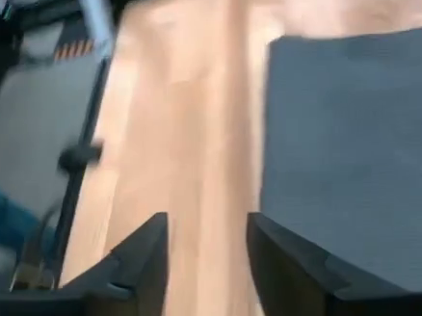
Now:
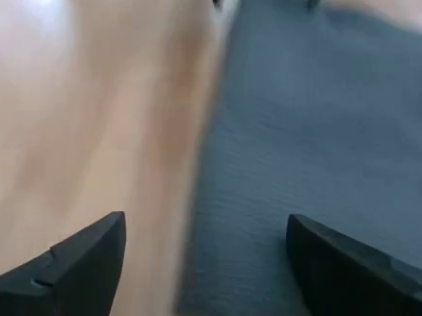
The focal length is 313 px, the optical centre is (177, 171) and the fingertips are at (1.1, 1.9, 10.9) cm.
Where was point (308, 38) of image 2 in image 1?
[329, 77]
